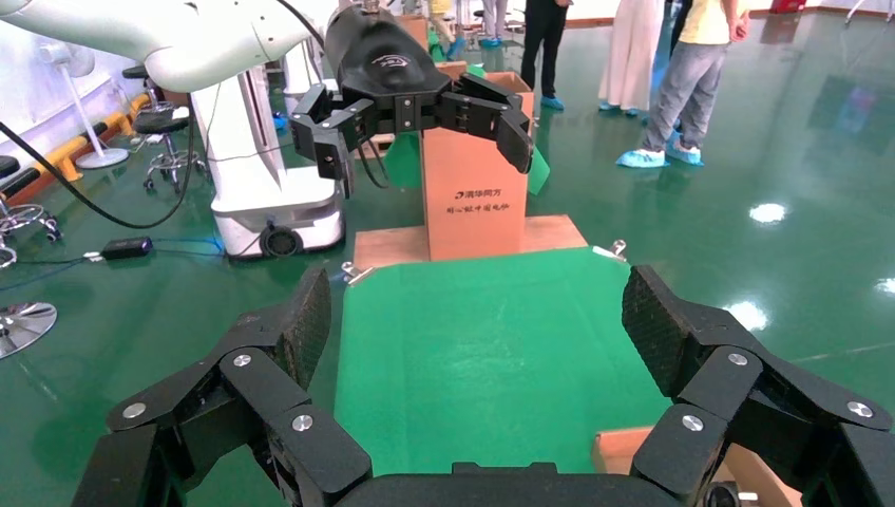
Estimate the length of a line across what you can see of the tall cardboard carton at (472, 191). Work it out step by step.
Actual size ≈ 40.3 cm
Opposite edges: (424, 195), (526, 188)
Size in pixels = √((526 - 424)² + (195 - 188)²) = 102 px
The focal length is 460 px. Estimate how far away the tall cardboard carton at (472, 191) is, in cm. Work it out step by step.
Depth = focal length × actual size / size in pixels = 460 × 40.3 / 102 = 181.7 cm
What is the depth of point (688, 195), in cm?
246.2
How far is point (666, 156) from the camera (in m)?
2.872
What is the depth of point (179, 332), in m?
1.794
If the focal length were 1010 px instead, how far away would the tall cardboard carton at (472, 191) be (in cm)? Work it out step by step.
Depth = focal length × actual size / size in pixels = 1010 × 40.3 / 102 = 399.0 cm
